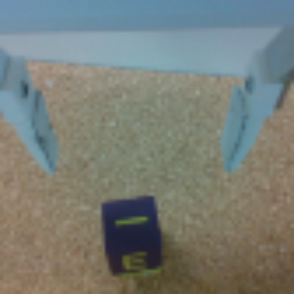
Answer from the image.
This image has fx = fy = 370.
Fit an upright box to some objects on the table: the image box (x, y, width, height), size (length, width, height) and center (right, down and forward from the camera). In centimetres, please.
- dark purple cube: [102, 196, 59, 80]; [3.4, 3.3, 7.4]; [-0.9, 6.9, 25.1] cm

